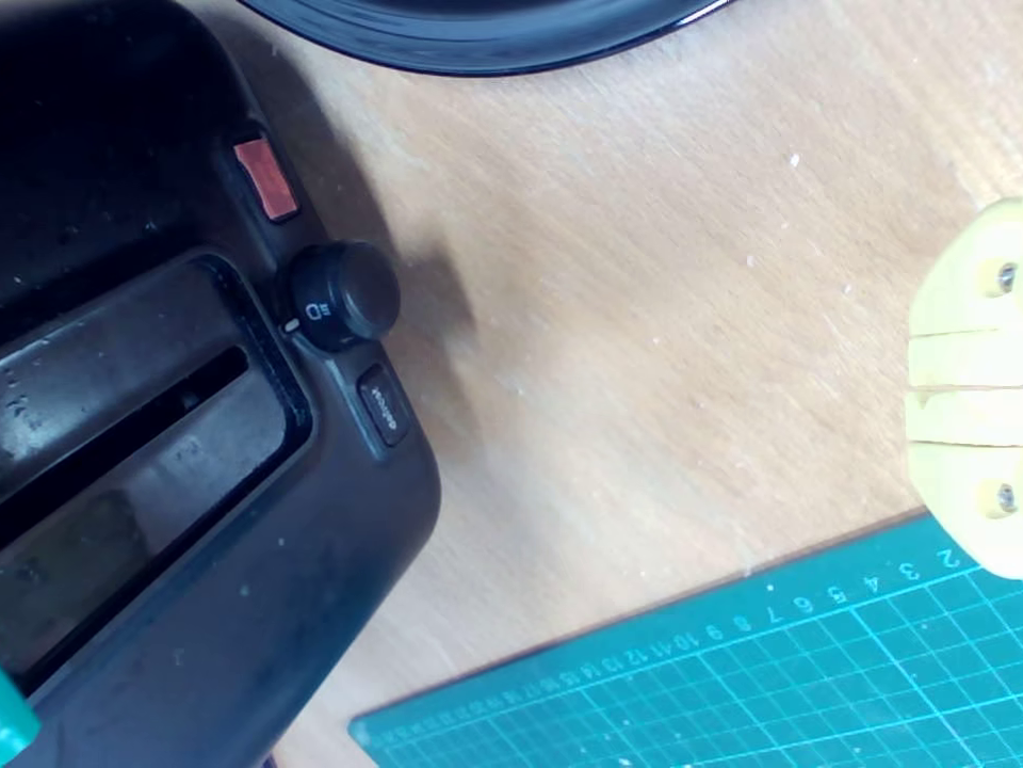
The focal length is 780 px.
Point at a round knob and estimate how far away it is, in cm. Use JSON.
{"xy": [342, 296], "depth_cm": 25.1}
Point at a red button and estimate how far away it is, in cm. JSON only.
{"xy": [265, 178], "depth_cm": 26.0}
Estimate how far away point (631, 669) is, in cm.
38.6
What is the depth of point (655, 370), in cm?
30.3
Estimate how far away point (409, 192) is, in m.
0.315
